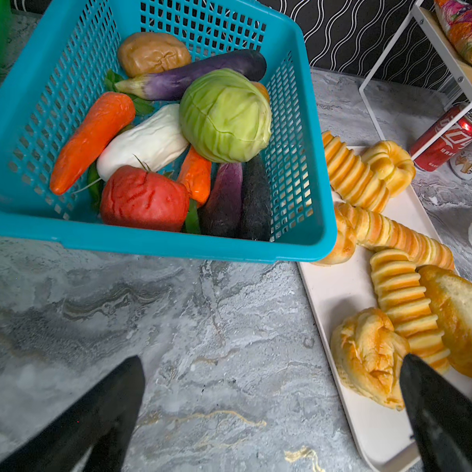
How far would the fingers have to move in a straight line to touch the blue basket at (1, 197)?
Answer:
Roughly 7.7 in.
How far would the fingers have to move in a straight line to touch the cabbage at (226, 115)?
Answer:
Roughly 7.9 in.
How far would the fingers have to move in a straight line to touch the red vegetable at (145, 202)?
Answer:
Roughly 6.7 in.
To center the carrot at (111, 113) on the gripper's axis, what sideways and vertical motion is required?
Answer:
Left 6.0 in, up 2.4 in.
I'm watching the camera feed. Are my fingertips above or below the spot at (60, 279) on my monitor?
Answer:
Below.
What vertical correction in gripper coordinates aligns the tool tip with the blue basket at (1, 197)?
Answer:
Up 1.0 in.
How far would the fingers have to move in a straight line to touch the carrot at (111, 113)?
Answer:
Roughly 10.5 in.
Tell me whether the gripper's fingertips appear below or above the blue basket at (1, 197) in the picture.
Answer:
Below.
